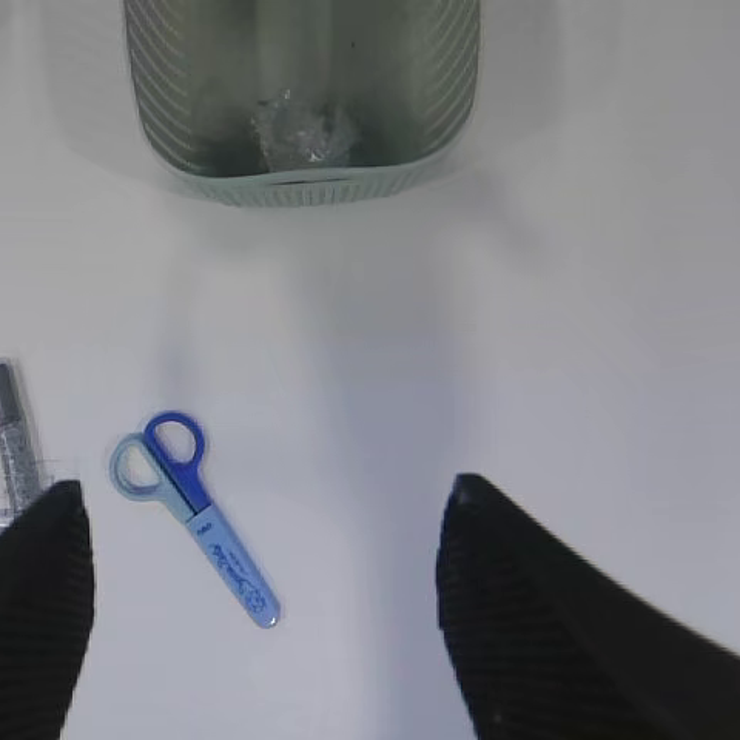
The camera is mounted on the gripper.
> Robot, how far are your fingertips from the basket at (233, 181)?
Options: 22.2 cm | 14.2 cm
22.2 cm
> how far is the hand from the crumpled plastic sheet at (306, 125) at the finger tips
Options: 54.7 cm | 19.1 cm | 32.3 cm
32.3 cm
